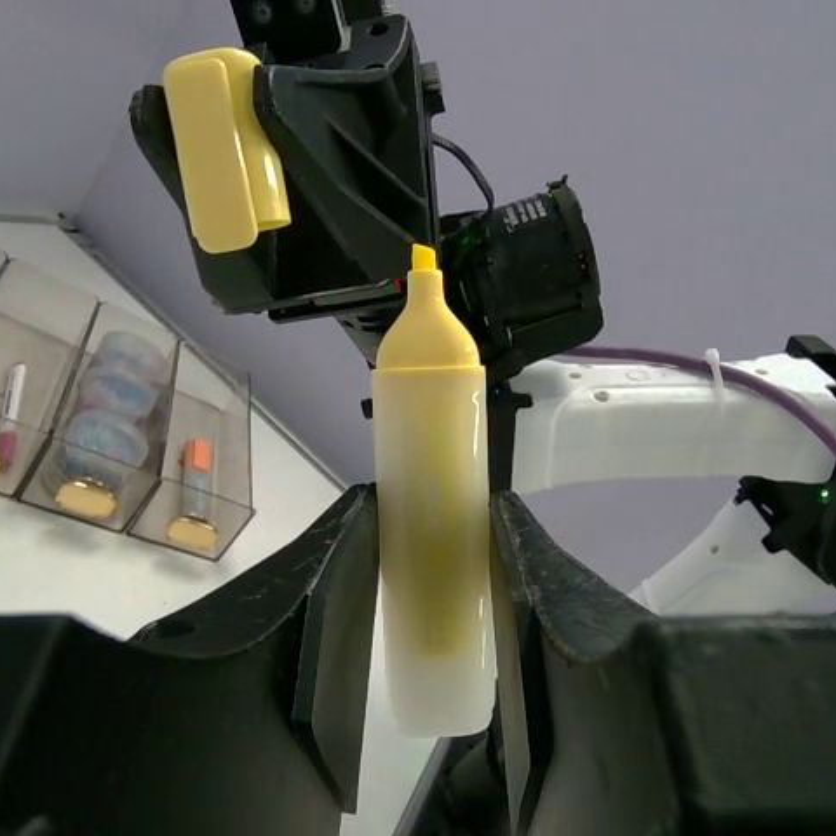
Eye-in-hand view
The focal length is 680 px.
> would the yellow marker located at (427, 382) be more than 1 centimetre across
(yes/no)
yes
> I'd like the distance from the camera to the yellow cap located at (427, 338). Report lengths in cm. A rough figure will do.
14 centimetres
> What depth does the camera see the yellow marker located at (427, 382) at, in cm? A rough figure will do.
14 centimetres
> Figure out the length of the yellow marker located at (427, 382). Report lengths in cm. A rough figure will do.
10 centimetres
